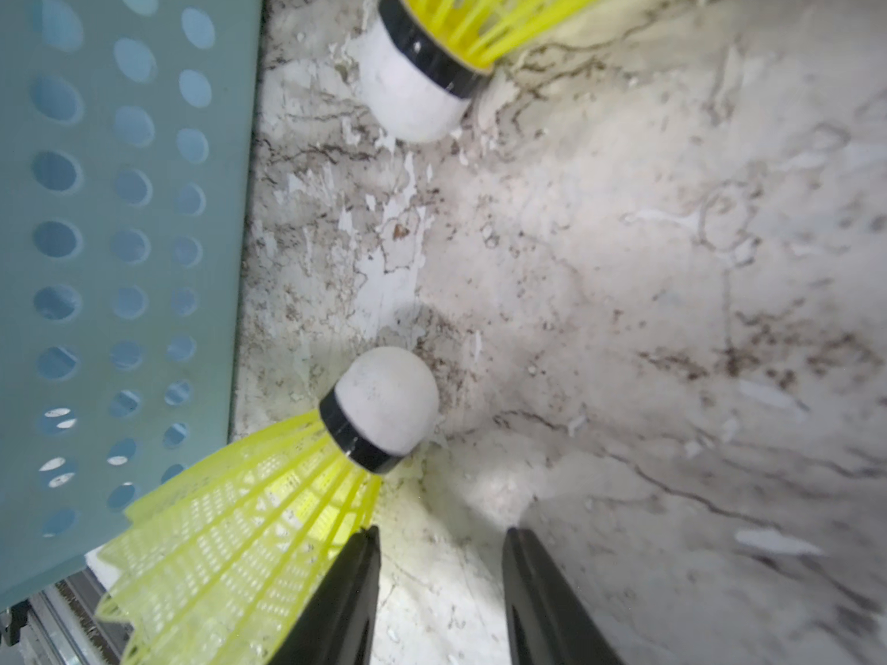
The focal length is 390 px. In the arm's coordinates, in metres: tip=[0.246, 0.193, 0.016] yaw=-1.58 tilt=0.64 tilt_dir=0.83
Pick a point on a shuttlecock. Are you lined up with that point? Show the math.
Shuttlecock: at (437, 39)
Where the gripper would land if lowered straight down: (457, 530)
Error right in the image ≈ 0.008 m (measured in the arm's xy plane; from this camera angle, the point appears left of the landing spot)
Error up in the image ≈ 0.105 m
Image right, in the arm's axes = (cos(yaw), sin(yaw)) = (cos(-1.58), sin(-1.58)) = (-0.009, -1.000)
Image up, in the arm's axes = (-sin(yaw), cos(yaw)) = (1.000, -0.009)
Move = error right × image right + error up × image up = 0.008 × (-0.009, -1.000) + 0.105 × (1.000, -0.009) = (0.105, -0.009) m
Target = tip + move = (0.246, 0.193) + (0.105, -0.009) = (0.351, 0.184) m
Distance to move = √(0.105² + (-0.009)²) = 0.105 m
Lined up (within 0.02 m)? 0.105 ≥ 0.02, so no
